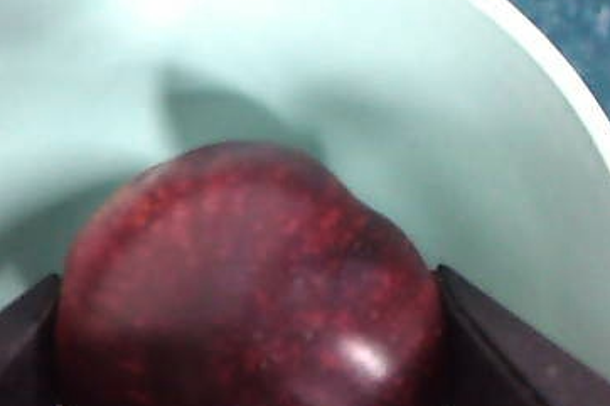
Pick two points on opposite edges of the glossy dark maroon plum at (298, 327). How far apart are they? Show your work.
Physical span ≈ 5.1 cm
Edges: (56, 327), (442, 327)
Span in pixels = 442 - 56 = 386 px
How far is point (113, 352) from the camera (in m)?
0.094
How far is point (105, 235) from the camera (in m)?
0.103
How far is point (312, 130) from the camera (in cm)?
15.8
